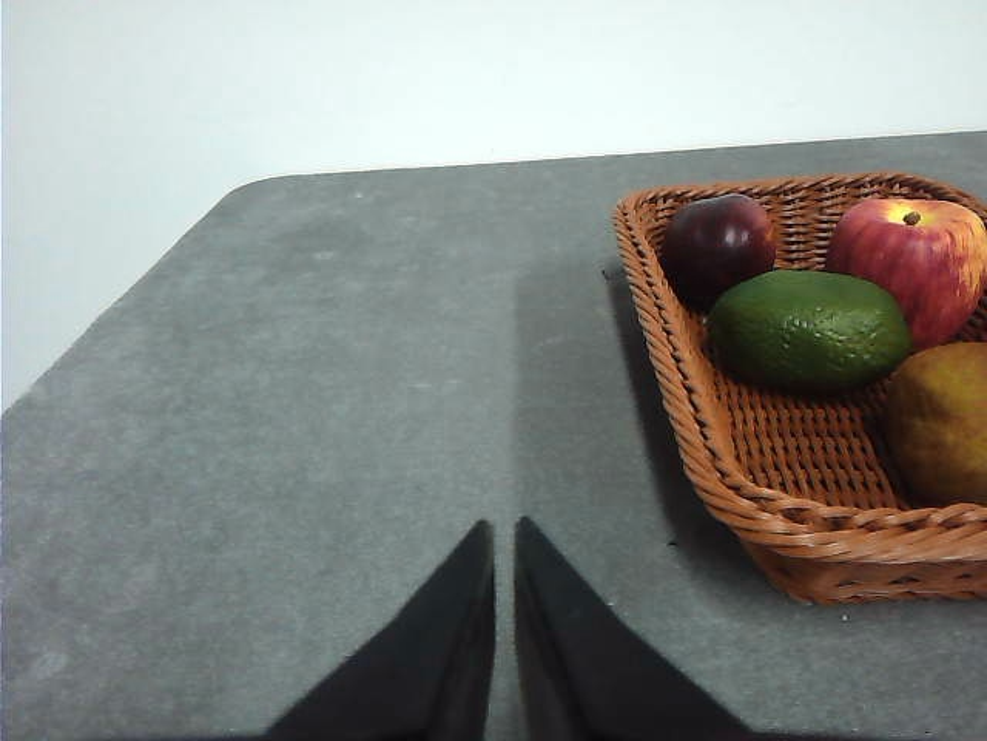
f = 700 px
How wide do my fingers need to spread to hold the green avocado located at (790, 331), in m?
approx. 0.054 metres

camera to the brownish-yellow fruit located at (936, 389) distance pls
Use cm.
approx. 24.9 centimetres

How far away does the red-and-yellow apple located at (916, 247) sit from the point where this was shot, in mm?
approx. 315 millimetres

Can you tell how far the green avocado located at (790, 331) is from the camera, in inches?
approx. 11.7 inches

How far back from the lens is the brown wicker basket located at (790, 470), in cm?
approx. 28.3 centimetres

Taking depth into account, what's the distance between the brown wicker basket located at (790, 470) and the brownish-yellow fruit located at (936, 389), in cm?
approx. 6.1 centimetres

